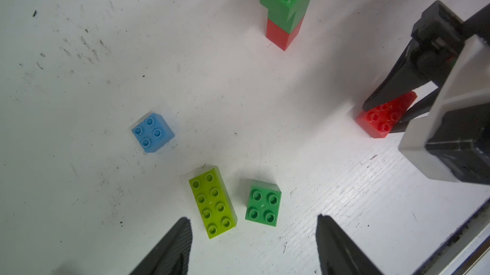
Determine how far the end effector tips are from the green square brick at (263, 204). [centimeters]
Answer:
about 10.0 cm
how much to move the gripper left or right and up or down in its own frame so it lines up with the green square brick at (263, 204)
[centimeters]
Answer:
right: 0.7 cm and down: 7.0 cm
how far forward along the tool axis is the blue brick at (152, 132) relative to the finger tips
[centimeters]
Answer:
about 12.8 cm
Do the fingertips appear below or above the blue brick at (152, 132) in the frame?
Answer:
below
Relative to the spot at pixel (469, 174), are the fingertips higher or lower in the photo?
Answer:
lower
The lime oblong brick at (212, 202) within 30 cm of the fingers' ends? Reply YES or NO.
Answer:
YES
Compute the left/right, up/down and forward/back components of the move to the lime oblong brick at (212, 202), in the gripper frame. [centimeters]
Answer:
left: 4.8 cm, down: 8.3 cm and forward: 8.6 cm
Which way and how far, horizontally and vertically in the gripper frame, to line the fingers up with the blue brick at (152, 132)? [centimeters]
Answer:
left: 12.0 cm and down: 2.4 cm
